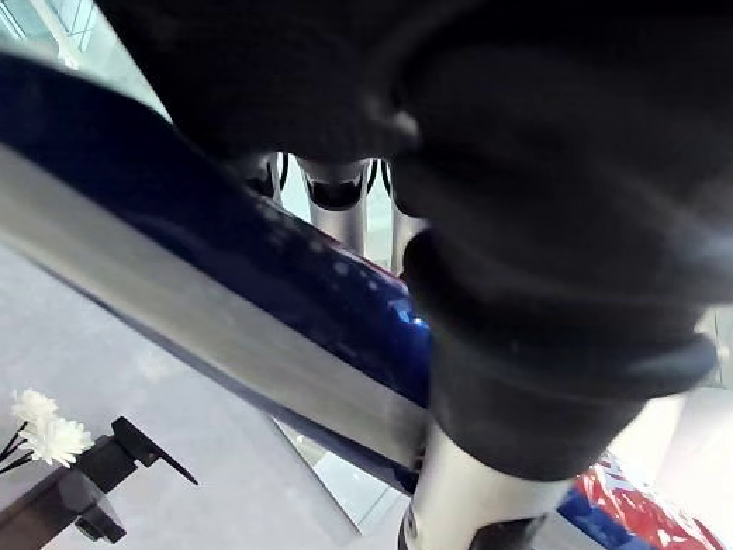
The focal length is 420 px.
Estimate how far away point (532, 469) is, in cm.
8.0
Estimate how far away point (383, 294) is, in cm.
9.3
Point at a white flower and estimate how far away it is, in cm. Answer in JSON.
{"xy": [58, 440], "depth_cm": 37.5}
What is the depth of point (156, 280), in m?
0.085
